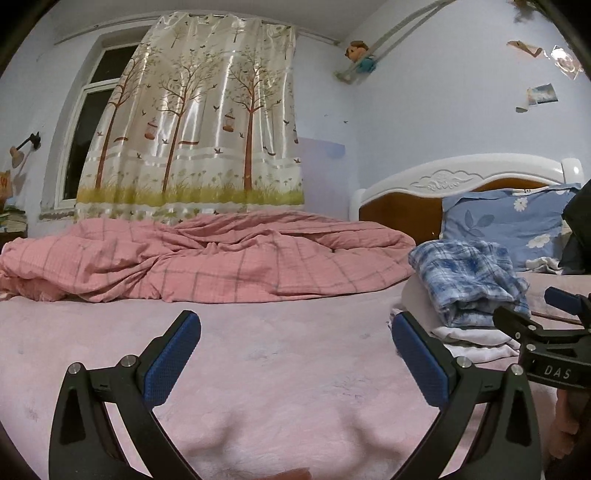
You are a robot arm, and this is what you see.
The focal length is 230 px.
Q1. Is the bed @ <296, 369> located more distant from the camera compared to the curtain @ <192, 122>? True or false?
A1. false

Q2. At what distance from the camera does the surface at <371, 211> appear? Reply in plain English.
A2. The range from the camera to the surface at <371, 211> is 138.5 cm.

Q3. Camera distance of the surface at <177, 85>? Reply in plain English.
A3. The z-distance from the camera to the surface at <177, 85> is 106.4 cm.

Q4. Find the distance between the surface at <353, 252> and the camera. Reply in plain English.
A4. The camera sees the surface at <353, 252> at a depth of 79.1 cm.

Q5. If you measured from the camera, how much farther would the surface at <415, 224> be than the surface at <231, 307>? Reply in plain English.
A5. Relative to the surface at <231, 307>, the surface at <415, 224> is further back by 53.1 cm.

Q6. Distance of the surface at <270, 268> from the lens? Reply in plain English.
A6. The estimated depth of the surface at <270, 268> from the camera is 60.9 cm.

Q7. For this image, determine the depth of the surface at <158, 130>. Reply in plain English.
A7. The surface at <158, 130> appears at a camera distance of 104.5 cm.

